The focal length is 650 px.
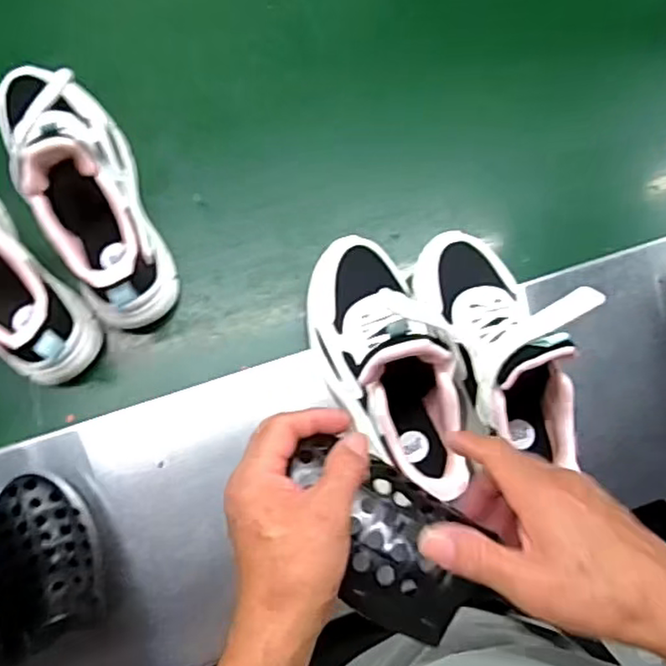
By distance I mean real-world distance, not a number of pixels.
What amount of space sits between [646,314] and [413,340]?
0.29m

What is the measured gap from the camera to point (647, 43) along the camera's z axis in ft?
2.31

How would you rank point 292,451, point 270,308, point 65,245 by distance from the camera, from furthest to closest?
point 270,308 → point 65,245 → point 292,451

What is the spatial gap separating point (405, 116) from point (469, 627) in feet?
1.58

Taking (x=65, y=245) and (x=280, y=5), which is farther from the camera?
(x=280, y=5)

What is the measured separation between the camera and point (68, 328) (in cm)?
56.5

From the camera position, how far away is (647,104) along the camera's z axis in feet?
2.36

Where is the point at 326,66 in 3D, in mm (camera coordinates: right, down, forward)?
(-6, -257, 660)

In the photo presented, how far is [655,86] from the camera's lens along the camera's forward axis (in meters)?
0.71

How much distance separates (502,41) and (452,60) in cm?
6.0

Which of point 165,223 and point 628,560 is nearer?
point 628,560

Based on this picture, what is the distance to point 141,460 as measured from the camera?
0.57m

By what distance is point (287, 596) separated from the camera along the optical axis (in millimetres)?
326

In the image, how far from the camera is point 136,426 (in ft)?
1.88

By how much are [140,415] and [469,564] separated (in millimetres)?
350

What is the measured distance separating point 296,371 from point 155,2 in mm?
385

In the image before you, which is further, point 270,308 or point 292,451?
point 270,308

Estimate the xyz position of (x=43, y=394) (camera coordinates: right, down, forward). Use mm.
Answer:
(-260, 57, 586)

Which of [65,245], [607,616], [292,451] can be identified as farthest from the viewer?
[65,245]

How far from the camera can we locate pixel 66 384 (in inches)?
23.41

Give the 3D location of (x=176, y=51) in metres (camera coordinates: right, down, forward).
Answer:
(-0.149, -0.265, 0.648)

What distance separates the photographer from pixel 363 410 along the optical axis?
53.4 cm

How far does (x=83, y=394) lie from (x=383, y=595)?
1.189 feet
